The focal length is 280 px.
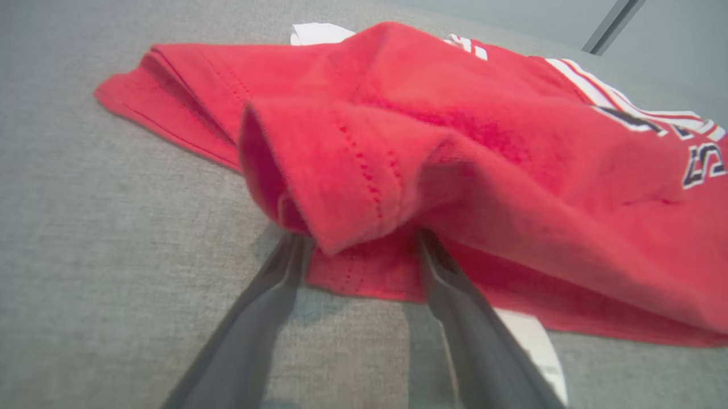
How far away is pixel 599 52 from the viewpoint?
647mm

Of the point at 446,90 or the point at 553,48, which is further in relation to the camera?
the point at 553,48

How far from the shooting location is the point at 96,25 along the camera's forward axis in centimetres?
16.1

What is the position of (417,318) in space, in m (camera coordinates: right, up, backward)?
(0.019, -0.035, -0.098)

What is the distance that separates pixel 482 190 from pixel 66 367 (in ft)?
0.419

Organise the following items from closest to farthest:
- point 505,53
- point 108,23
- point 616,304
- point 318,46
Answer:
point 616,304, point 318,46, point 108,23, point 505,53

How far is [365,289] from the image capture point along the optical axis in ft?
0.322

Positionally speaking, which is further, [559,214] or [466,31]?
[466,31]

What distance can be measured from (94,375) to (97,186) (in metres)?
0.067

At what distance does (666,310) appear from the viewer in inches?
4.08

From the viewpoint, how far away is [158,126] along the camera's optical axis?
0.116 meters

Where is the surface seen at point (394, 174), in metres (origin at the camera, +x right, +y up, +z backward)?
(0.007, 0.010, -0.065)

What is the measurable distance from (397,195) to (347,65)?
0.085m

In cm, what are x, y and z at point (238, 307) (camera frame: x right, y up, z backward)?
(-3.1, -2.2, -7.0)

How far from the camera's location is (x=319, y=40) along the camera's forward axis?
0.171 metres

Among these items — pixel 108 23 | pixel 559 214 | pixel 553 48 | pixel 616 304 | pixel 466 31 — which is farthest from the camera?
pixel 553 48

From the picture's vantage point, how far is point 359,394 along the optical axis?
84 millimetres

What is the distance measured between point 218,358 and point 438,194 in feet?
0.224

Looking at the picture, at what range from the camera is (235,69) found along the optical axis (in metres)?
0.117

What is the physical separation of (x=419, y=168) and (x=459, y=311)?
3.8 cm

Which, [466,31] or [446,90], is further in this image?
[466,31]

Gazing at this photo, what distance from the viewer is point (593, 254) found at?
8.8 centimetres

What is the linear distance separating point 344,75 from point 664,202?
166 millimetres
